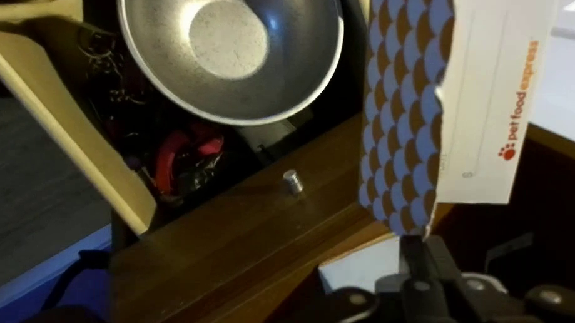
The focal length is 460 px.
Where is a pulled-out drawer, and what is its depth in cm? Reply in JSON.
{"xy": [59, 128], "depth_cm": 37.2}
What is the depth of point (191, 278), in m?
0.346
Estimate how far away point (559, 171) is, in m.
0.335
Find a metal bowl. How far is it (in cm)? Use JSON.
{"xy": [228, 39], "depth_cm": 46.9}
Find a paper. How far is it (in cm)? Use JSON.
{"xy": [488, 103], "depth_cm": 15.3}
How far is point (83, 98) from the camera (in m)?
0.481
